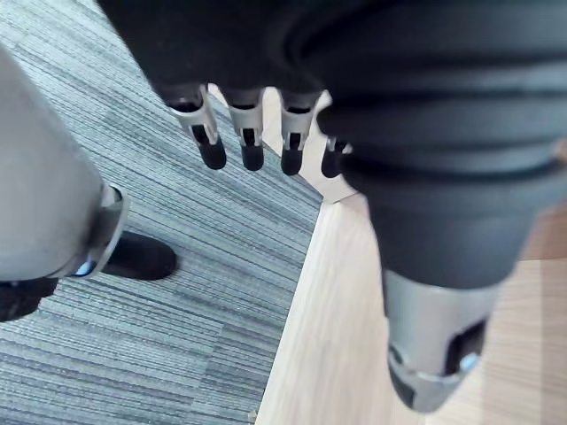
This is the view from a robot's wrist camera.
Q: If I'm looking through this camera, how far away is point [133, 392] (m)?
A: 0.39 m
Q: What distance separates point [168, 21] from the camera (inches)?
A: 2 in
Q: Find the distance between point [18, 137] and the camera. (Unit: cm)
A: 10 cm
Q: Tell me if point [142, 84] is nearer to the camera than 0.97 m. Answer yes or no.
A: yes
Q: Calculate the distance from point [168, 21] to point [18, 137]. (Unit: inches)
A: 4 in
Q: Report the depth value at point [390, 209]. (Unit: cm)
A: 5 cm
